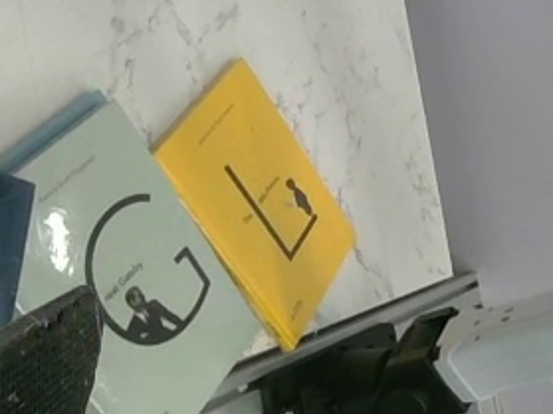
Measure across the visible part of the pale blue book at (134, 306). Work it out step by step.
True size ≈ 21.7 cm
Opposite edges: (36, 153), (200, 410)
Size in the image = √((200 - 36)² + (410 - 153)²) = 305 px
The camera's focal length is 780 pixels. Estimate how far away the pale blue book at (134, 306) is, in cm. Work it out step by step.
Distance from the camera = focal length × true size / size in the image = 780 × 21.7 / 305 = 55.5 cm
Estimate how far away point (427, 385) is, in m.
0.624
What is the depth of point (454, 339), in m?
0.618
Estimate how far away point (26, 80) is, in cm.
53.0
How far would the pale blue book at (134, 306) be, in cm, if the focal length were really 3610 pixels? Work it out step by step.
Distance from the camera = focal length × true size / size in the image = 3610 × 21.7 / 305 = 256.8 cm
